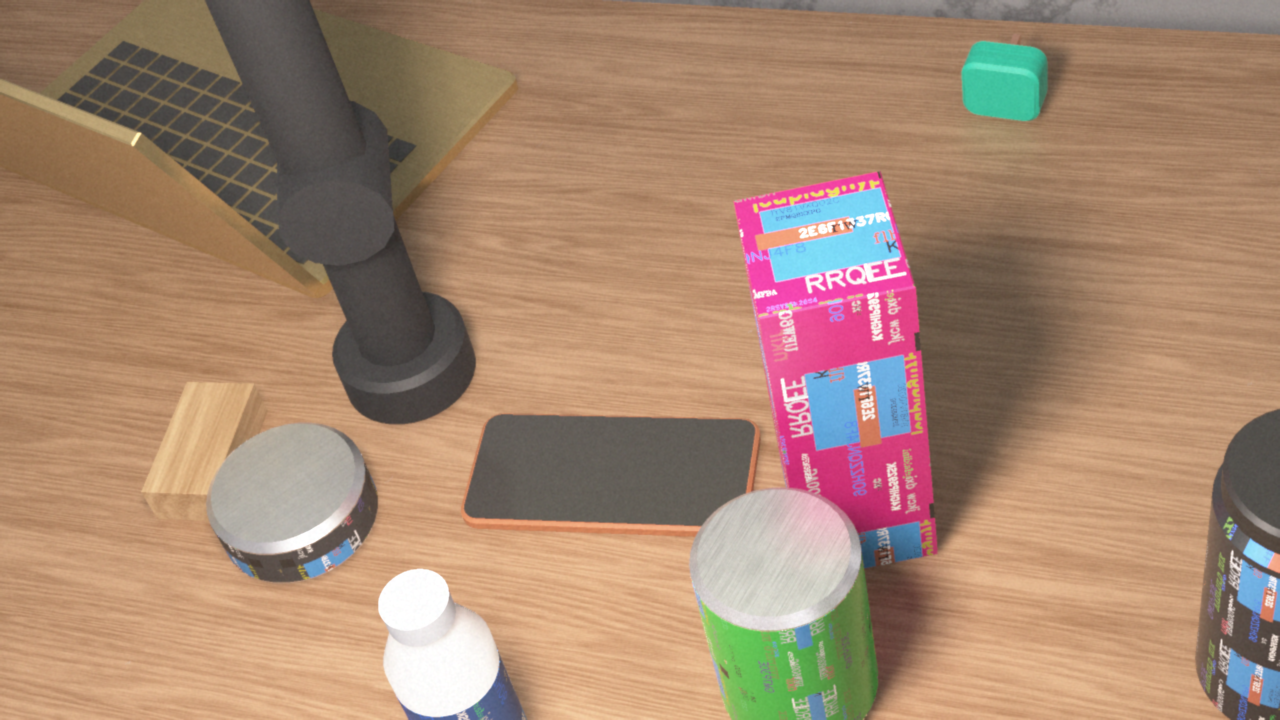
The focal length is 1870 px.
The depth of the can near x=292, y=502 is 959 millimetres.
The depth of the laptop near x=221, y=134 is 1199 millimetres.
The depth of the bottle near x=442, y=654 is 789 millimetres.
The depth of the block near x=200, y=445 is 1010 millimetres.
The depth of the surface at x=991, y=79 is 1085 millimetres.
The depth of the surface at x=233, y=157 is 1182 millimetres.
